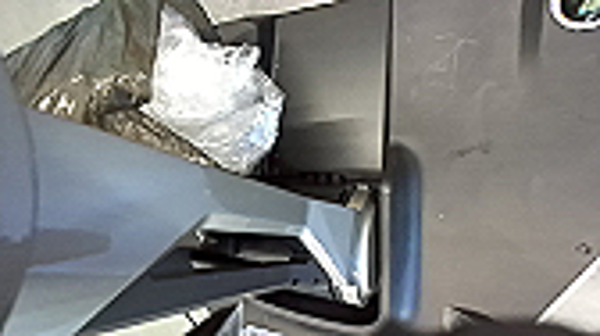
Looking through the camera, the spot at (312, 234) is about 263 mm away.
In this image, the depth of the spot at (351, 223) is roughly 312 mm.
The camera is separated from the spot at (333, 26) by 460 mm.
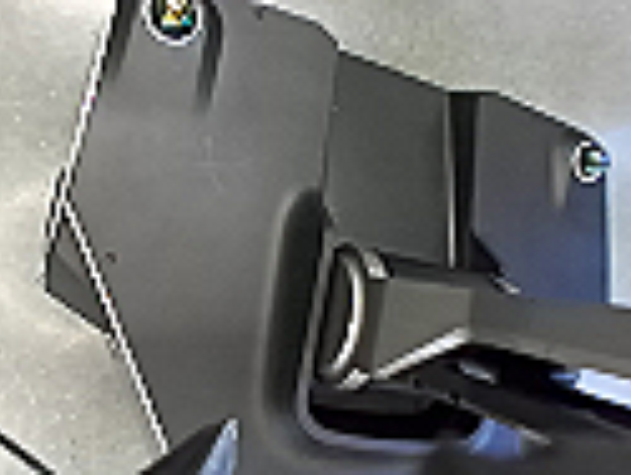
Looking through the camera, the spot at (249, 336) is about 402 mm away.
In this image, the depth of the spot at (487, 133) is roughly 572 mm.
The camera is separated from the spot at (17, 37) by 649 mm.
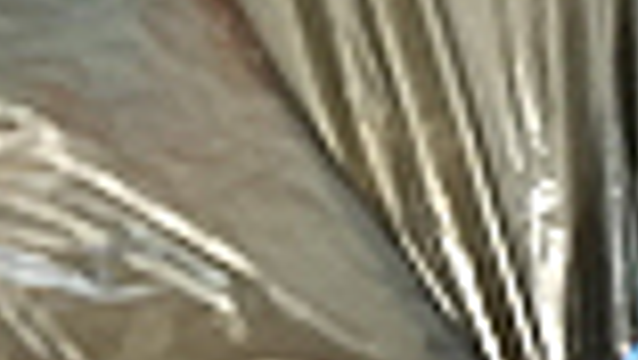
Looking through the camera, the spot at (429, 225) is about 129 mm away.
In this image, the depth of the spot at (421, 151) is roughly 129 mm.
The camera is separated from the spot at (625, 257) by 129 mm.
